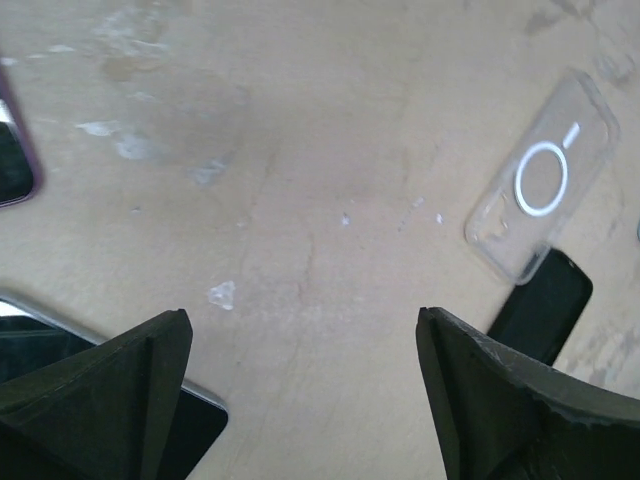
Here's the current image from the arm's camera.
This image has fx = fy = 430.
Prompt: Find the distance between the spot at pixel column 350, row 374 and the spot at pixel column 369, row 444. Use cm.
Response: The distance is about 6.3 centimetres.

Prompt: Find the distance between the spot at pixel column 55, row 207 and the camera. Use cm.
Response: It's 20.5 centimetres away.

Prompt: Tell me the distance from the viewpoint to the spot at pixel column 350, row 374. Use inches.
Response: About 11.4 inches.

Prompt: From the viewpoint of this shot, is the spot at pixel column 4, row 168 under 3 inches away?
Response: No

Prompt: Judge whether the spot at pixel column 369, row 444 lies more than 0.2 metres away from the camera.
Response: Yes

